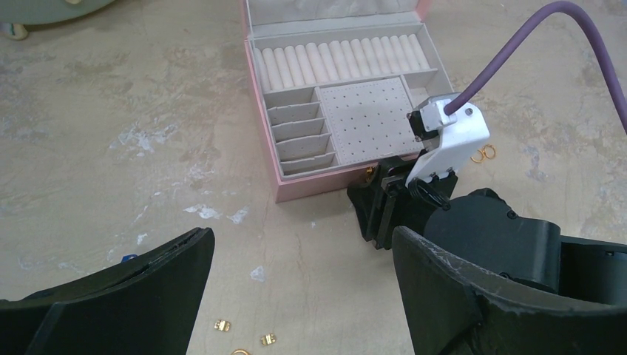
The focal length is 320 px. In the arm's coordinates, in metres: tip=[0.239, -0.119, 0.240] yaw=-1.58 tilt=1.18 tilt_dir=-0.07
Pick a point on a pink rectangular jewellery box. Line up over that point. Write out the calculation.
Pink rectangular jewellery box: at (333, 125)
Where the gripper would land: (277, 269)
Offset right in the picture ~ 0.050 m
Offset up in the picture ~ 0.145 m
Picture right, in the arm's axes = (cos(yaw), sin(yaw)) = (cos(-1.58), sin(-1.58)) = (-0.009, -1.000)
Picture up, in the arm's axes = (-sin(yaw), cos(yaw)) = (1.000, -0.009)
Move = offset right * picture right + offset up * picture up = 0.050 * (-0.009, -1.000) + 0.145 * (1.000, -0.009) = (0.145, -0.051) m
Goal = tip + move = (0.239, -0.119) + (0.145, -0.051) = (0.384, -0.170) m
Distance to move = sqrt(0.145**2 + (-0.051)**2) = 0.154 m
Lined up to begin with (within 0.02 m)? 0.154 >= 0.02, so no
